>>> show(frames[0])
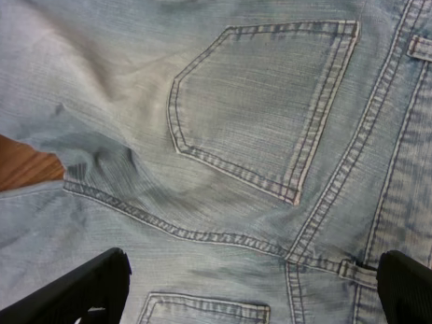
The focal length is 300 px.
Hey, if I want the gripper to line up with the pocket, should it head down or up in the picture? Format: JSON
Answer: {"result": "up"}
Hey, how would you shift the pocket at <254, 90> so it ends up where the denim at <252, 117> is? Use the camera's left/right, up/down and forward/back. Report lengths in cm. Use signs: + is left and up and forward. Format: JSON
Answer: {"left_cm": 0.2, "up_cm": -2.3, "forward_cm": -0.1}
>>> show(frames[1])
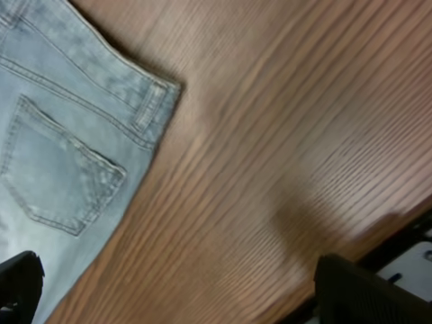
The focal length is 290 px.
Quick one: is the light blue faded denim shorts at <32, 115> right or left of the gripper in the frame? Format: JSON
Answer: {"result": "left"}
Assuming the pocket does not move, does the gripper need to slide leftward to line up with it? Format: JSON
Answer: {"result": true}
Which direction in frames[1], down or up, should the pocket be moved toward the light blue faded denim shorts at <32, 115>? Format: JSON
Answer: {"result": "up"}
